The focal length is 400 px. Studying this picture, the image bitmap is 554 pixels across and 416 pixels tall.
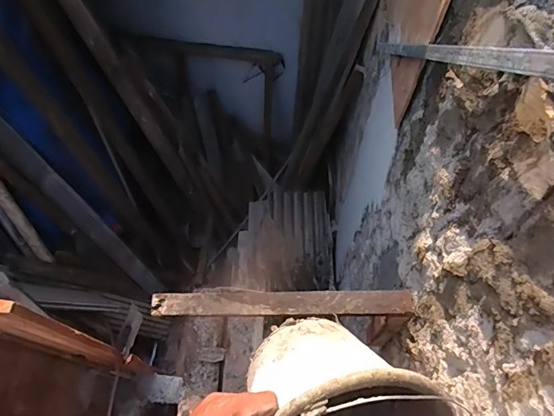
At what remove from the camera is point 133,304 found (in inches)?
107.23

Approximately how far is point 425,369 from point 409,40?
35.16 inches

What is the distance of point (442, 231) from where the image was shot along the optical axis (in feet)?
2.95

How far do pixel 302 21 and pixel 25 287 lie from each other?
235.8 centimetres

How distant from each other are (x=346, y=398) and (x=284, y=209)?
8.440 feet

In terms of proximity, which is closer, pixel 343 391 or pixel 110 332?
pixel 343 391

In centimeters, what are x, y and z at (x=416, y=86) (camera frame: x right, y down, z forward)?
(38.4, -33.4, 109.3)

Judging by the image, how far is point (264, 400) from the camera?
0.37 metres

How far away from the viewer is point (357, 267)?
2.03m

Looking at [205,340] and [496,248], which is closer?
[496,248]

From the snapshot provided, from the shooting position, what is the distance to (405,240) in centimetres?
116.5

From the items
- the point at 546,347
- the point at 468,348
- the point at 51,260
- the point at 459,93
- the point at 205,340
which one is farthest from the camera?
the point at 51,260

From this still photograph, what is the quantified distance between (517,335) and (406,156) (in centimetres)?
71.3

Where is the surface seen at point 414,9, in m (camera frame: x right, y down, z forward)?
(0.395, -0.571, 1.143)

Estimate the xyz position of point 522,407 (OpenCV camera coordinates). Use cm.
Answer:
(33.7, 27.5, 54.8)

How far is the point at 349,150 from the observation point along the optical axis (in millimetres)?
2503

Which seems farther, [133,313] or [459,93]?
[133,313]

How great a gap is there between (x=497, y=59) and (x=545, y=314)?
366 millimetres

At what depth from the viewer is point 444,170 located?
0.88 meters

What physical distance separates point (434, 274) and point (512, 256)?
1.144ft

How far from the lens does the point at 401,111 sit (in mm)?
1214

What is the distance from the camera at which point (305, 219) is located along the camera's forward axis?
2.85 metres

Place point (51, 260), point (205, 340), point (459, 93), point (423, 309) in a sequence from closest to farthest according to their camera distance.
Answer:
point (459, 93) < point (423, 309) < point (205, 340) < point (51, 260)
